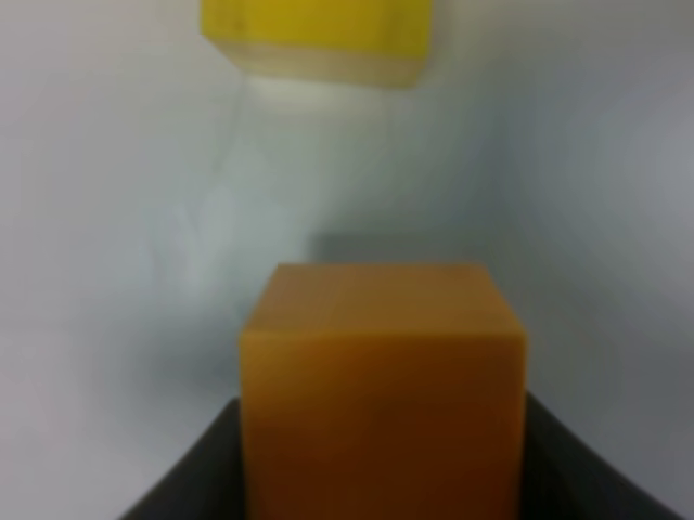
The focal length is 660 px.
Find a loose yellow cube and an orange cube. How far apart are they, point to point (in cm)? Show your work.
Loose yellow cube: pixel (317, 37), depth ≈ 11.8 cm
Orange cube: pixel (382, 391), depth ≈ 10.0 cm
Gap in the image plane ≈ 6.0 cm
Depth gap = 11.8 - 10.0 = 1.8 cm
Straight-line distance = sqrt(gap in the image plane^2 + depth gap^2) = sqrt(6.0^2 + 1.8^2) = 6.3 cm
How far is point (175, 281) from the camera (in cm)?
16.2
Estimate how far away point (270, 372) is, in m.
0.099
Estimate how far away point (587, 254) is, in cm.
15.9
